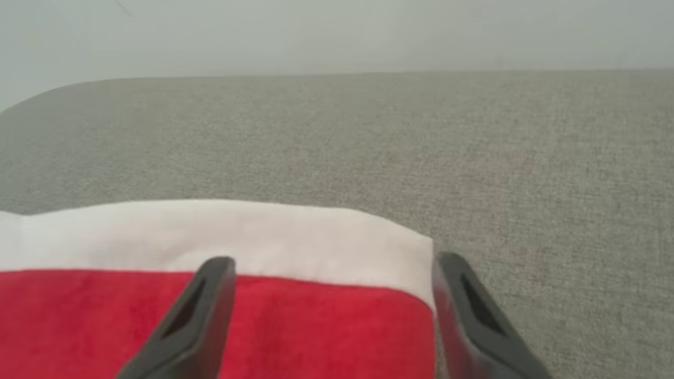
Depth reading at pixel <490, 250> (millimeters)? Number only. 172
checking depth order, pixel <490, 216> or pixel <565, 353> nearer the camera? pixel <565, 353>
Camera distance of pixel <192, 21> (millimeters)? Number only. 560
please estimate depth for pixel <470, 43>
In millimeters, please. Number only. 439
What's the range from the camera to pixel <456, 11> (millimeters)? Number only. 426
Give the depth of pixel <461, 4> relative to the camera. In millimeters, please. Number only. 421
